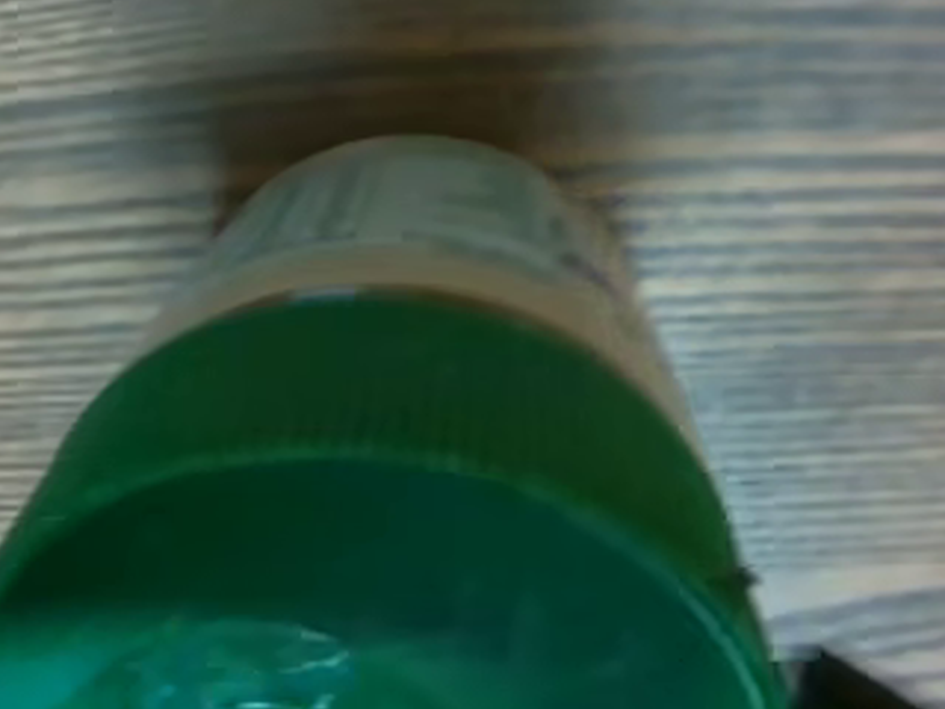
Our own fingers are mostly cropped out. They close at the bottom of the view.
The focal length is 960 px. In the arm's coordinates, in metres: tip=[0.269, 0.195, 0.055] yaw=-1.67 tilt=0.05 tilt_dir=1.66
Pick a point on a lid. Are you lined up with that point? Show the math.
Lid: at (370, 610)
Where the gripper would land: (408, 388)
Error right in the image ~ 0.001 m
Error up in the image ~ 0.028 m (measured parallel to the ground, though from here the point appears below the landing spot)
Image right, in the arm's axes = (cos(yaw), sin(yaw)) = (cos(-1.67), sin(-1.67)) = (-0.099, -0.995)
Image up, in the arm's axes = (-sin(yaw), cos(yaw)) = (0.995, -0.099)
Move = error right * image right + error up * image up = 0.001 * (-0.099, -0.995) + 0.028 * (0.995, -0.099) = (0.028, -0.004) m
Target = tip + move = (0.269, 0.195) + (0.028, -0.004) = (0.297, 0.191) m
Length of the move = sqrt(0.028**2 + (-0.004)**2) = 0.028 m
Lined up (within 0.02 m)? 0.028 >= 0.02, so no
